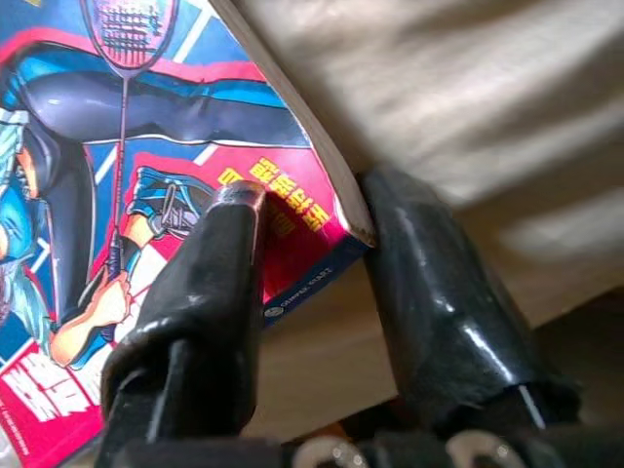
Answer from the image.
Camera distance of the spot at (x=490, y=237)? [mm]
101
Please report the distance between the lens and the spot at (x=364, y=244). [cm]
8.9
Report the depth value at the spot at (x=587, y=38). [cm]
7.8
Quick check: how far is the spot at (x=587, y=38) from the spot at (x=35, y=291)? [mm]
197
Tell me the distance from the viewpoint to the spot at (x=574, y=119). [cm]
8.3
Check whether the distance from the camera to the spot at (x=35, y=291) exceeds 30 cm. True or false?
false
